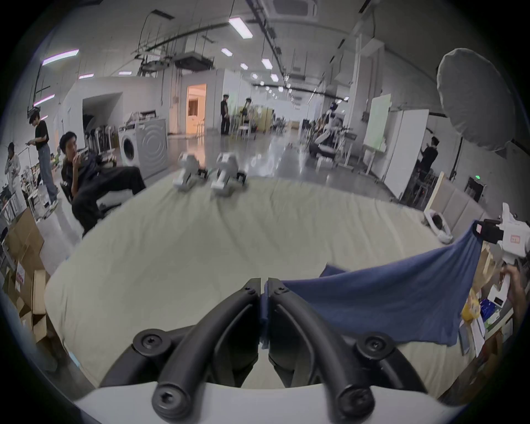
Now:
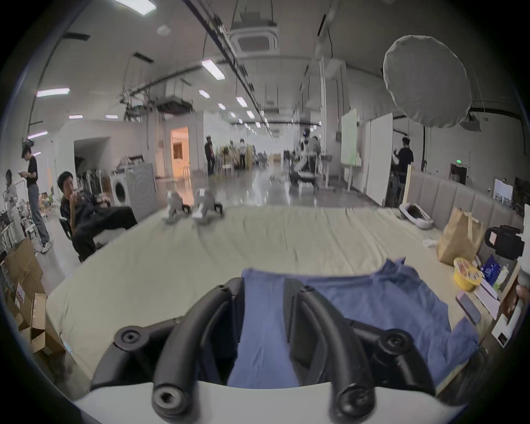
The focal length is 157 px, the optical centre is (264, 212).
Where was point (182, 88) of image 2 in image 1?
[204, 45]
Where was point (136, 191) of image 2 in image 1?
[146, 148]
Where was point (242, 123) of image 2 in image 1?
[263, 86]
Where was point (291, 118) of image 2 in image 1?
[316, 87]
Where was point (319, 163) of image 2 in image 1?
[341, 139]
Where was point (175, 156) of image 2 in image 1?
[190, 113]
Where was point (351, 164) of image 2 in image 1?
[375, 148]
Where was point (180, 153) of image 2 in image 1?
[195, 109]
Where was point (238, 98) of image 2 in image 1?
[263, 60]
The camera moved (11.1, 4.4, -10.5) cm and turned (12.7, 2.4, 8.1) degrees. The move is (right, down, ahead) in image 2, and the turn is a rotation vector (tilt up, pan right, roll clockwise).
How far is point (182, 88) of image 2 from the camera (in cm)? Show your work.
Same point in image 1: (204, 45)
Lens distortion: too large to triangulate
Estimated depth ≈ 481.8 cm
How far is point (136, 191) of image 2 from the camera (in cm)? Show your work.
Same point in image 1: (146, 148)
Lens distortion: too large to triangulate
Estimated depth ≈ 182.2 cm
